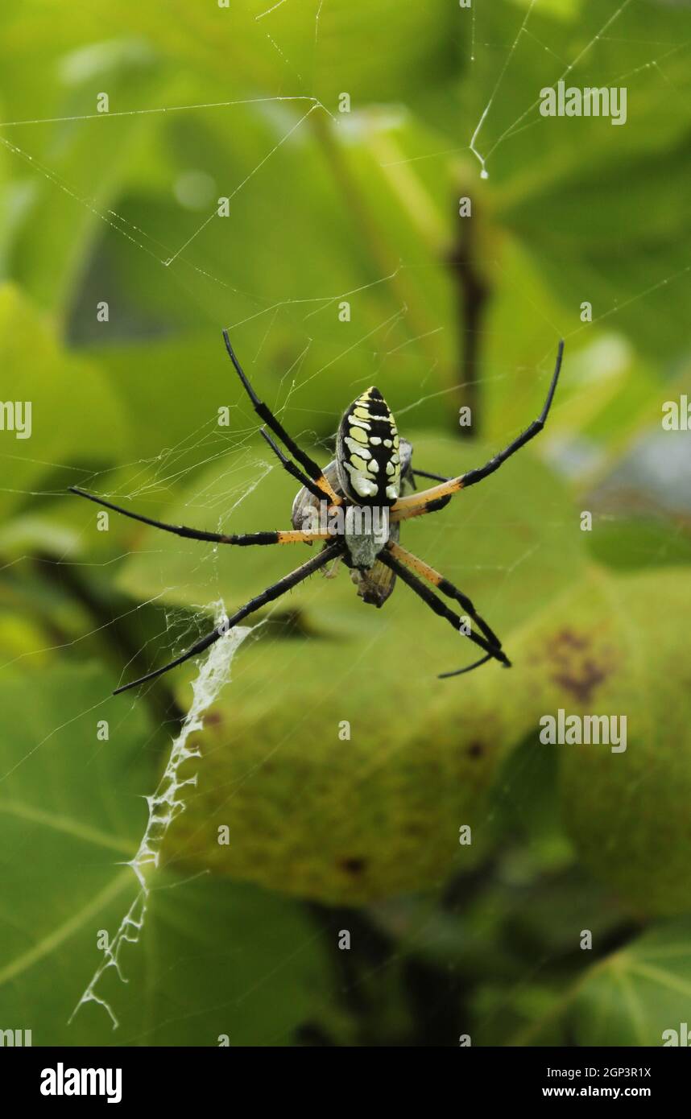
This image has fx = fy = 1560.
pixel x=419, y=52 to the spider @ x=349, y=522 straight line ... 0.06 m
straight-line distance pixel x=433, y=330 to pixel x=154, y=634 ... 0.07 m
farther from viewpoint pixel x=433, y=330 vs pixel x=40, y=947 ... pixel x=433, y=330
